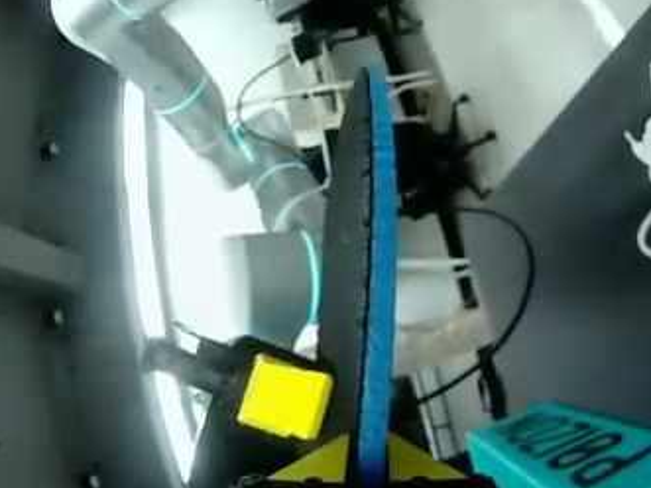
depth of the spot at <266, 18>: 3.79 meters
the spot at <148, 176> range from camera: 3.52 meters
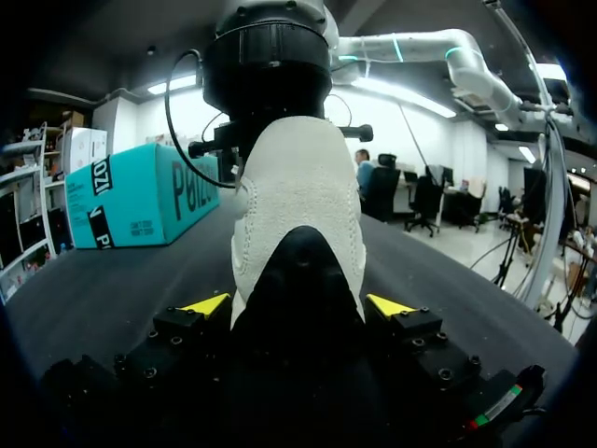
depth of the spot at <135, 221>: 0.23 meters
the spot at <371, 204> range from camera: 2.14 meters
